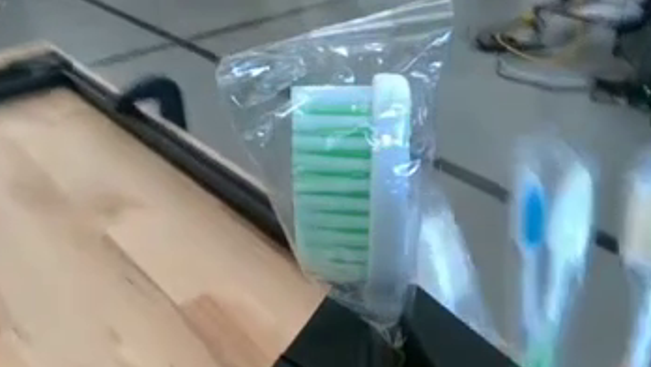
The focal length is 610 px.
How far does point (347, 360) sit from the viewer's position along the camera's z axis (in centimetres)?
7.3

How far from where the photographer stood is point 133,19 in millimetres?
3655

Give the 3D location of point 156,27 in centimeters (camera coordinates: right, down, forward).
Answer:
(-98.6, -90.6, 354.8)

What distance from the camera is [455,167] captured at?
7.302 feet

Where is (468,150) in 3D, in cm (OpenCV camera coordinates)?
(54.8, -12.4, 233.7)

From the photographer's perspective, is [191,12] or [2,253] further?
[191,12]

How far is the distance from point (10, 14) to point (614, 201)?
139.10 inches

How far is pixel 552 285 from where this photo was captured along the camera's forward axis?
0.223 metres

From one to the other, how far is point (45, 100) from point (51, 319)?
15.05 inches

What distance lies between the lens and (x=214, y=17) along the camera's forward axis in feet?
12.094

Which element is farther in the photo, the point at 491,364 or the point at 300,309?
the point at 300,309

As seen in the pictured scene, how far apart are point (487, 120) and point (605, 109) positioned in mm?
544

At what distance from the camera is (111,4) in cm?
389.6

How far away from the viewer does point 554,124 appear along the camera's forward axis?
8.275 ft

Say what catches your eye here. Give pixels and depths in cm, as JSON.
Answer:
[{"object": "wrapped green toothbrush", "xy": [339, 203], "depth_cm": 9.0}]

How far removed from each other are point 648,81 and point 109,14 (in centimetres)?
301.3

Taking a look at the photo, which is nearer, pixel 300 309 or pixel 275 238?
pixel 300 309

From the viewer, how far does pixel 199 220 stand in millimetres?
500
